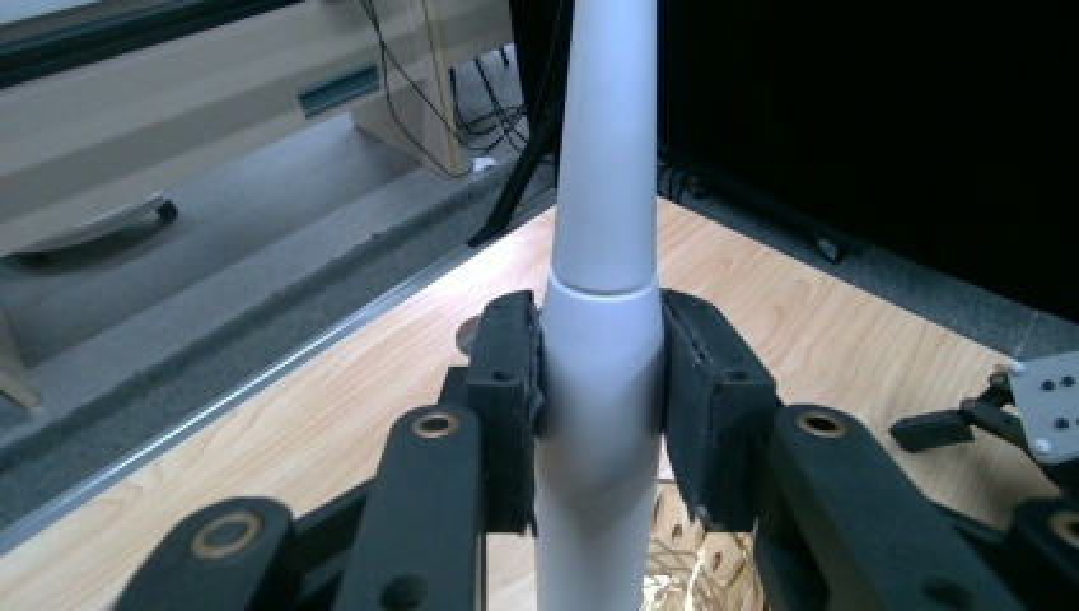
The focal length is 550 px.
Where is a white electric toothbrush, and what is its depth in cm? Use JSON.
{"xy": [601, 316], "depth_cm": 8.8}
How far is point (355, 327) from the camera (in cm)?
130.2
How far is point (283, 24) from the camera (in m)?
1.190
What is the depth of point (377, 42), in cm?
135.0
